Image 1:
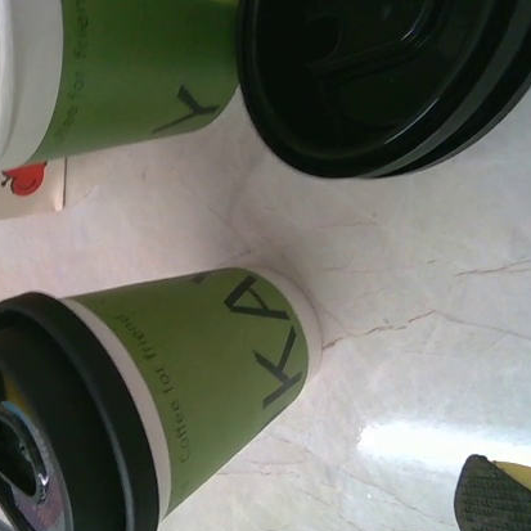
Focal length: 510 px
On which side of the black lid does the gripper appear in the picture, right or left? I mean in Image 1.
left
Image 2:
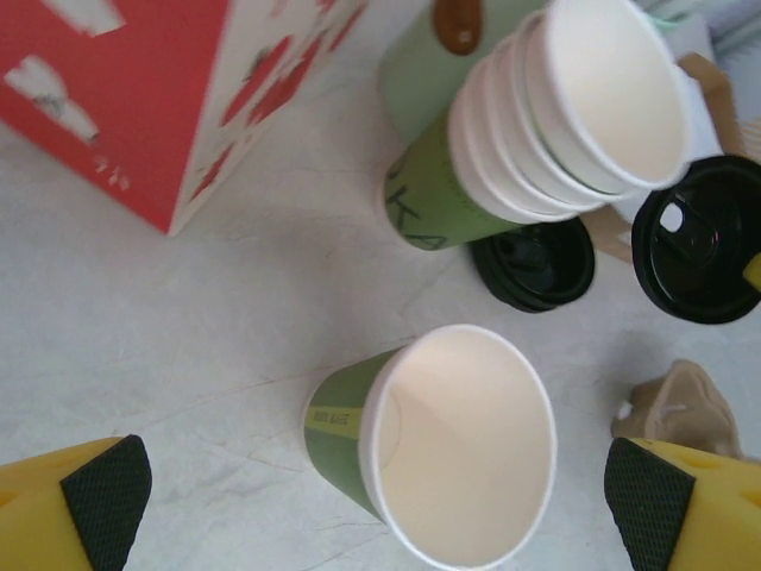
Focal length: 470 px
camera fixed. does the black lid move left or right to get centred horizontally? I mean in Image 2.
left
